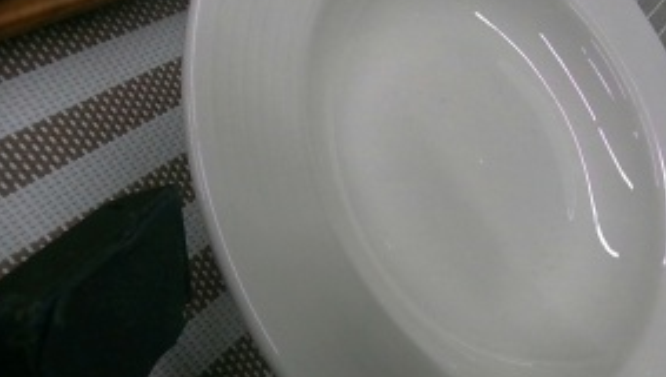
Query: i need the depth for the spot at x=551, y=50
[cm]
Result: 19.8 cm
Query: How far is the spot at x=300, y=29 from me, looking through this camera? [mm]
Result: 126 mm
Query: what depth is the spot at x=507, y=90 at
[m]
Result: 0.189 m
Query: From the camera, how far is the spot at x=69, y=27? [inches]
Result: 5.1 in
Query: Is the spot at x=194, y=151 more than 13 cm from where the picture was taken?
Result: no
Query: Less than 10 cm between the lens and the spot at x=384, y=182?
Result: no
